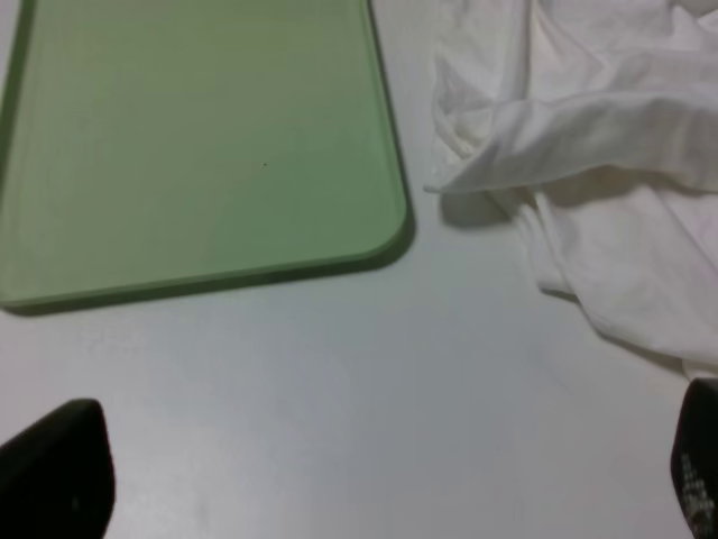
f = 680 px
Operator: What's the distance to the spot at (696, 173) from the camera position (millimetres)?
Robot: 320mm
Operator: The spot at (479, 97) from the spot at (696, 173), distance (millimetres)?
Robot: 110mm
Operator: How far does the spot at (265, 281) lie from the point of view of this shot (millimetres)?
Robot: 339mm
Operator: what is distance of the spot at (104, 273) to the camera
In millimetres, please.
Robot: 344mm
Operator: How far from the camera would you say the spot at (479, 97) is (millimetres)?
Robot: 352mm
Operator: So which is further, the spot at (75, 284) or the spot at (623, 318)?
Robot: The spot at (75, 284)
